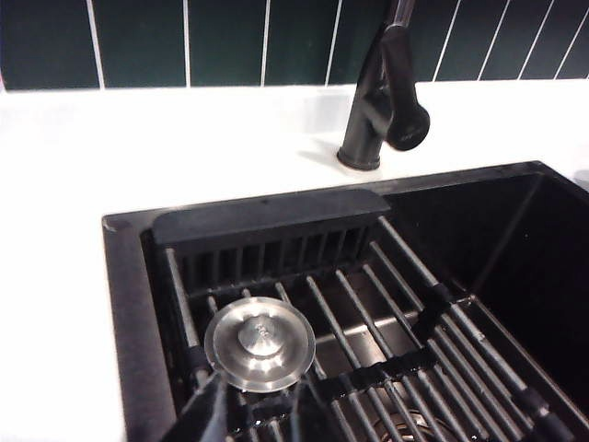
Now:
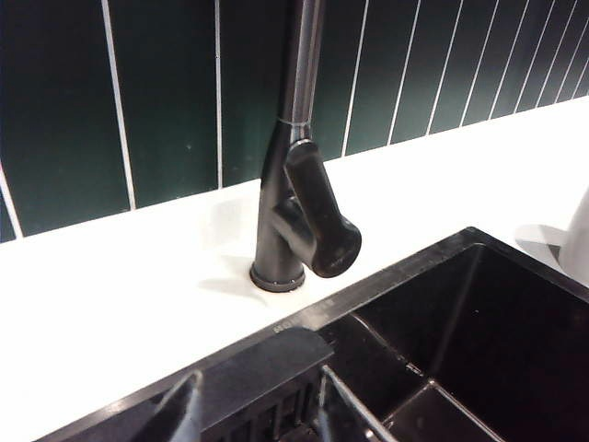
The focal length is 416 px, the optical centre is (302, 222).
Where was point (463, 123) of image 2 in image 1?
[558, 76]
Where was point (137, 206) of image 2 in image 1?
[265, 84]
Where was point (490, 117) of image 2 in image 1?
[588, 76]
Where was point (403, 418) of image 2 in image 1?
hidden
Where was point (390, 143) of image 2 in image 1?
[480, 79]
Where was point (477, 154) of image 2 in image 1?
[568, 110]
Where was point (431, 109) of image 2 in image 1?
[526, 53]
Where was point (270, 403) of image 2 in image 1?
[337, 227]
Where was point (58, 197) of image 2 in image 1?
[216, 63]
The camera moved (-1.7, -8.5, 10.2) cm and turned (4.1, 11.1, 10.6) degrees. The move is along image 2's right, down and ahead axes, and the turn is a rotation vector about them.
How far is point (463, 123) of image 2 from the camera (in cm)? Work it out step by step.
In image 1: (558, 76)
Lens distortion: small
Without the rotation = (558, 76) rotated by (-4.1, -11.1, -10.6) degrees = (429, 87)
Disparity in y = 87 − 123 = -36 px
Pixels from centre = 87 − 222 = -135 px
Depth = (focal length × move down − pixels from centre × move ahead) ÷ disparity = (416 × (-8.5) − (-135) × 10.2) ÷ (-36) = (-3536 − (-1377)) ÷ (-36) = -2159 ÷ (-36) = 60.0 cm
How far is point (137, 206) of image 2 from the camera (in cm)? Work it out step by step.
In image 1: (265, 84)
Lens distortion: small
Without the rotation = (265, 84) rotated by (-4.1, -11.1, -10.6) degrees = (160, 128)
Disparity in y = 128 − 206 = -78 px
Pixels from centre = 128 − 222 = -94 px
Depth = (focal length × move down − pixels from centre × move ahead) ÷ disparity = (416 × (-8.5) − (-94) × 10.2) ÷ (-78) = (-3536 − (-958.8)) ÷ (-78) = -2577.2 ÷ (-78) = 33.0 cm
